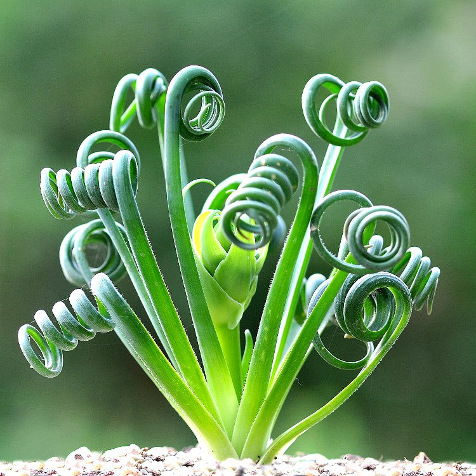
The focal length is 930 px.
[request] How much is the width of the spiral leaf tip at (x=348, y=108)?
[reply] about 0.9 inches
[request] what length is the green stalk at (x=185, y=244)
[reply] about 3.9 inches
[request] What's the minimum gripper opening that fits around the spiral plant at (x=231, y=259)?
[reply] about 4.3 inches
